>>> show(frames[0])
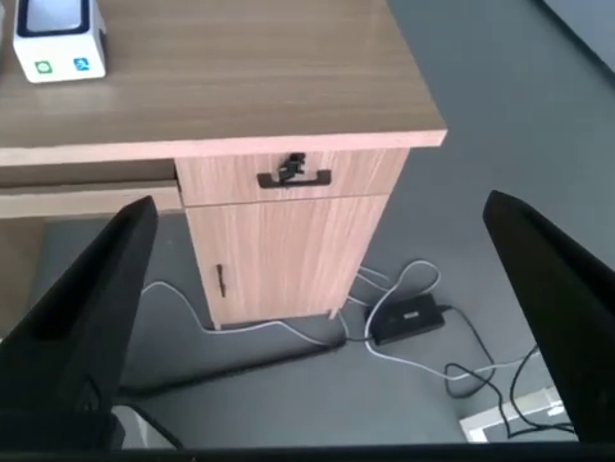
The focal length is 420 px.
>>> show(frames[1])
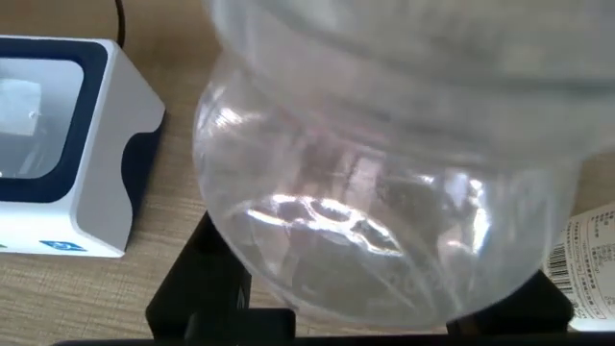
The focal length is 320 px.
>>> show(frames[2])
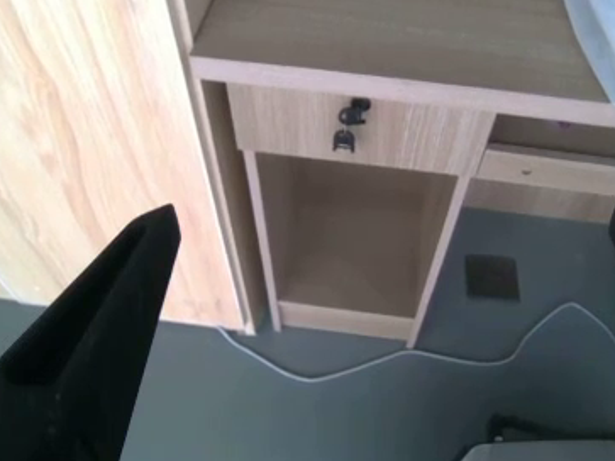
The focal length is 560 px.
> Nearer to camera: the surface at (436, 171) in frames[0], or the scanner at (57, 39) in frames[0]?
Between the surface at (436, 171) in frames[0] and the scanner at (57, 39) in frames[0], the lens is nearest to the scanner at (57, 39) in frames[0].
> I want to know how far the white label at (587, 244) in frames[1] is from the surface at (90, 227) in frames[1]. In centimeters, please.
distance from the white label at (587, 244) in frames[1] to the surface at (90, 227) in frames[1] is roughly 24.8 centimetres
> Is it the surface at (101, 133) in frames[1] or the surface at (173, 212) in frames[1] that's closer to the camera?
Of the surface at (101, 133) in frames[1] and the surface at (173, 212) in frames[1], the camera is closer to the surface at (101, 133) in frames[1].
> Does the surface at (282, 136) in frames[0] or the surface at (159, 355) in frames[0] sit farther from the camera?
Of the two, the surface at (282, 136) in frames[0] and the surface at (159, 355) in frames[0], the farther is the surface at (159, 355) in frames[0].
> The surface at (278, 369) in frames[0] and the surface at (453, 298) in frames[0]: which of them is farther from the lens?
In terms of distance to the camera, between the surface at (278, 369) in frames[0] and the surface at (453, 298) in frames[0] the larger belongs to the surface at (453, 298) in frames[0].
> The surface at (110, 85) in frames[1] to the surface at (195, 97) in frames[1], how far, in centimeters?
A string stretched from the surface at (110, 85) in frames[1] to the surface at (195, 97) in frames[1] would measure 8.0 centimetres.
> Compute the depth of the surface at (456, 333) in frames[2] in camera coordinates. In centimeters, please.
From where the picture was taken, the surface at (456, 333) in frames[2] is about 115.3 centimetres away.
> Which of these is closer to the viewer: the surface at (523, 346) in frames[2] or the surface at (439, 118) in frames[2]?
When the surface at (523, 346) in frames[2] and the surface at (439, 118) in frames[2] are compared by distance to the camera, the closer is the surface at (439, 118) in frames[2].
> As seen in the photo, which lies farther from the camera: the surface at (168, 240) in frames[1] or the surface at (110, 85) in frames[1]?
Between the surface at (110, 85) in frames[1] and the surface at (168, 240) in frames[1], the one that lies farther from the camera is the surface at (168, 240) in frames[1].
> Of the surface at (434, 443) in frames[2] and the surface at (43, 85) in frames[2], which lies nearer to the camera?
Of the surface at (434, 443) in frames[2] and the surface at (43, 85) in frames[2], the lower depth value goes to the surface at (43, 85) in frames[2].
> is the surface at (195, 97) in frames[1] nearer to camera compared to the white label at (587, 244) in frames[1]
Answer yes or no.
no
